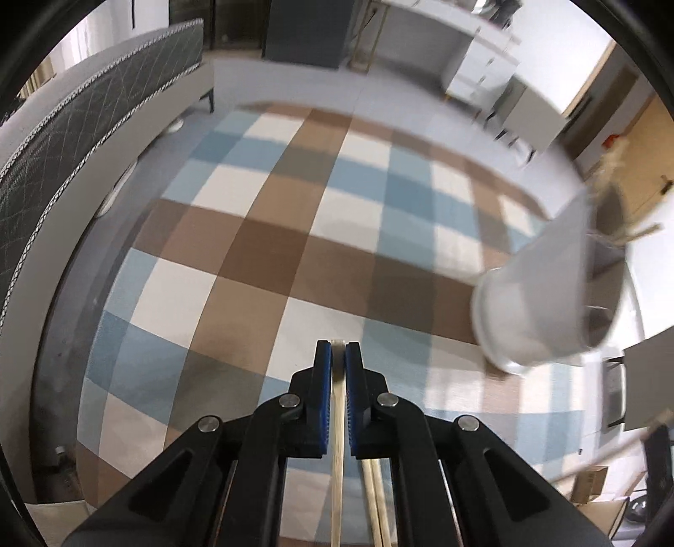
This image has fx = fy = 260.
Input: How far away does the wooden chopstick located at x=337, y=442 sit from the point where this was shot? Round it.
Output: Around 12 cm.
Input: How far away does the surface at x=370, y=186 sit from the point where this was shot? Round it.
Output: Around 28 cm.
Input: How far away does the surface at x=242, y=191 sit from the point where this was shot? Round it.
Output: Around 25 cm.
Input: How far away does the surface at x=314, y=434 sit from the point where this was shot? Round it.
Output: Around 6 cm.
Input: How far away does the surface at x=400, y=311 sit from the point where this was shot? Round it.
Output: Around 23 cm.
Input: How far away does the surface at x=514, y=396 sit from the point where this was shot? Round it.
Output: Around 21 cm.
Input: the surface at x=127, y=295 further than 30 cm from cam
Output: No.
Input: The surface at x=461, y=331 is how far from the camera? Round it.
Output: Around 23 cm.
